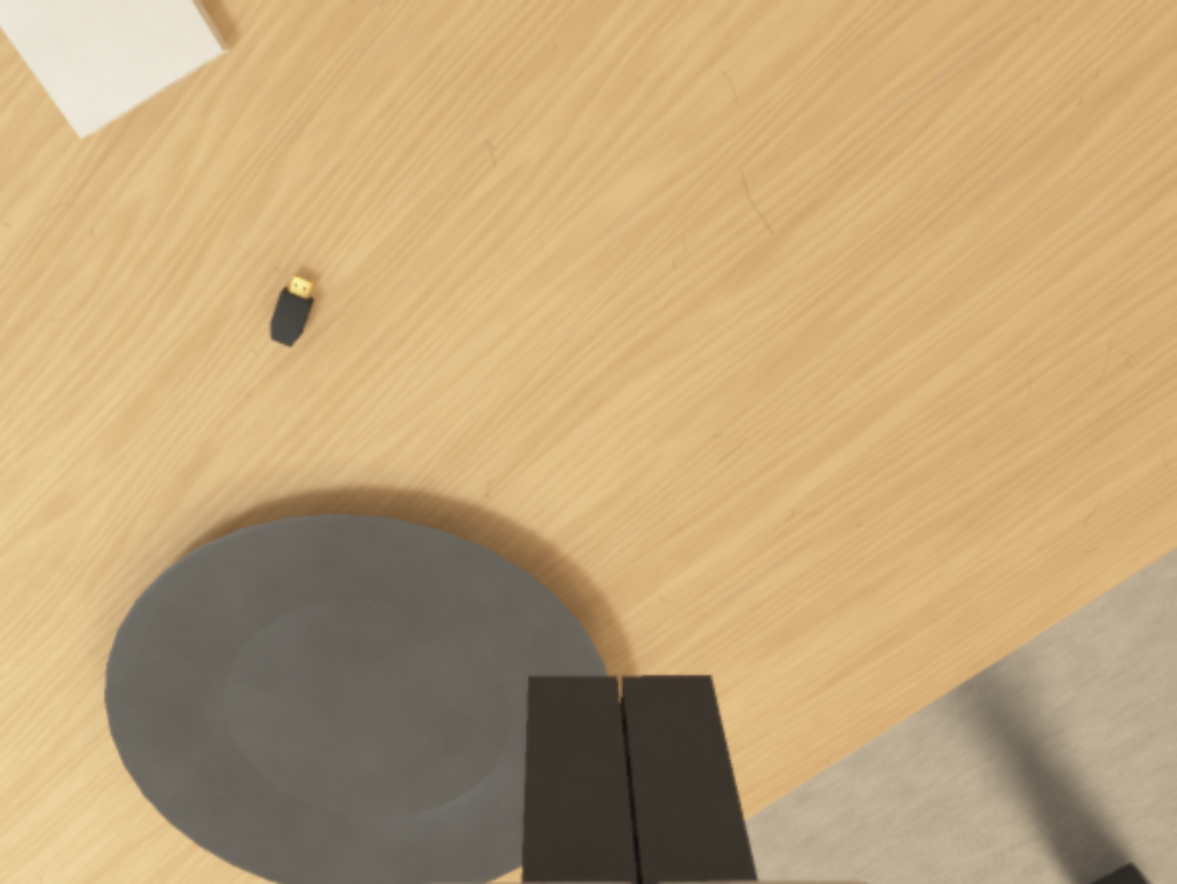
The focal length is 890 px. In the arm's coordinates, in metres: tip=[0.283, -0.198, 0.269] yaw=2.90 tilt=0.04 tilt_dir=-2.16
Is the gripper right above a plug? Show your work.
Plug: pixel (292, 312)
Going straight down, the gripper lands at: (571, 304)
Error right in the image ≈ -0.109 m
Error up in the image ≈ 0.000 m
Image right, in the arm's axes = (cos(yaw), sin(yaw)) = (cos(2.90), sin(2.90)) = (-0.971, 0.239)
Image up, in the arm's axes = (-sin(yaw), cos(yaw)) = (-0.239, -0.971)
Move = error right × image right + error up × image up = -0.109 × (-0.971, 0.239) + 0.000 × (-0.239, -0.971) = (0.106, -0.026) m
Goal = tip + move = (0.283, -0.198) + (0.106, -0.026) = (0.389, -0.224) m
Length of the move = √(0.106² + (-0.026)²) = 0.109 m
Lined up (within 0.02 m)? 0.109 ≥ 0.02, so no
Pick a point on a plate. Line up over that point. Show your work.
Plate: pixel (340, 702)
Going straight down, the gripper lands at: (571, 304)
Error right in the image ≈ -0.114 m
Error up in the image ≈ -0.201 m
Image right, in the arm's axes = (cos(yaw), sin(yaw)) = (cos(2.90), sin(2.90)) = (-0.971, 0.239)
Image up, in the arm's axes = (-sin(yaw), cos(yaw)) = (-0.239, -0.971)
Move = error right × image right + error up × image up = -0.114 × (-0.971, 0.239) + (-0.201) × (-0.239, -0.971) = (0.159, 0.168) m
Goal = tip + move = (0.283, -0.198) + (0.159, 0.168) = (0.442, -0.030) m
Length of the move = √(0.159² + 0.168²) = 0.231 m
Lined up already (within 0.02 m)? 0.231 ≥ 0.02, so no
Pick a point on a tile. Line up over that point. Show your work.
Tile: pixel (107, 51)
Going straight down, the gripper lands at: (571, 304)
Error right in the image ≈ -0.159 m
Error up in the image ≈ 0.092 m
Image right, in the arm's axes = (cos(yaw), sin(yaw)) = (cos(2.90), sin(2.90)) = (-0.971, 0.239)
Image up, in the arm's axes = (-sin(yaw), cos(yaw)) = (-0.239, -0.971)
Move = error right × image right + error up × image up = -0.159 × (-0.971, 0.239) + 0.092 × (-0.239, -0.971) = (0.132, -0.127) m
Goal = tip + move = (0.283, -0.198) + (0.132, -0.127) = (0.415, -0.325) m
Length of the move = √(0.132² + (-0.127)²) = 0.183 m
Lined up already (within 0.02 m)? 0.183 ≥ 0.02, so no
